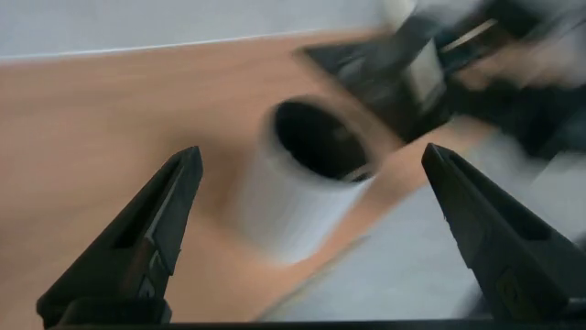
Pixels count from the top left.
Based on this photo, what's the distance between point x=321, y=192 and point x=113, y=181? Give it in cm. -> The distance of point x=321, y=192 from point x=113, y=181 is about 31.3 centimetres.
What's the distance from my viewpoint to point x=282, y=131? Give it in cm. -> The estimated depth of point x=282, y=131 from the camera is 35.3 centimetres.
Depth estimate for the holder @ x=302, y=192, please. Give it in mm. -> The range from the camera to the holder @ x=302, y=192 is 311 millimetres.
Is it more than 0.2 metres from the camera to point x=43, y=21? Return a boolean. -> true
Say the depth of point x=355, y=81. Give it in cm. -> The z-distance from the camera to point x=355, y=81 is 88.6 centimetres.
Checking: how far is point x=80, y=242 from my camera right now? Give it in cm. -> The depth of point x=80, y=242 is 36.2 centimetres.
